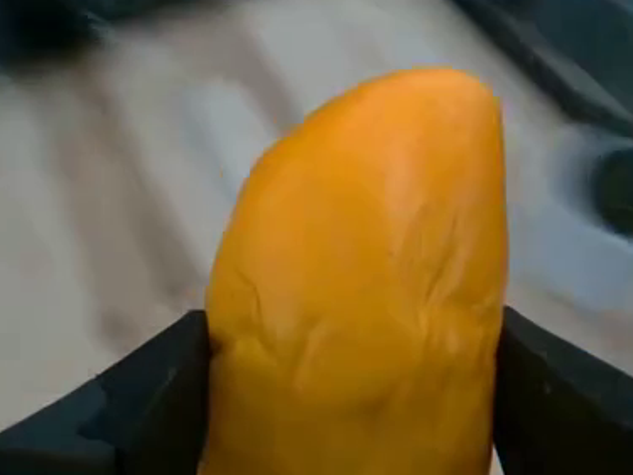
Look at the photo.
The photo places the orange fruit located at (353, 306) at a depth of 3.5 in.
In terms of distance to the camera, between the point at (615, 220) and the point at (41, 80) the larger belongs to the point at (41, 80).
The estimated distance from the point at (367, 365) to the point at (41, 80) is 19.6 in.
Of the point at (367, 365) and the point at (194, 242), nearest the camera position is the point at (367, 365).
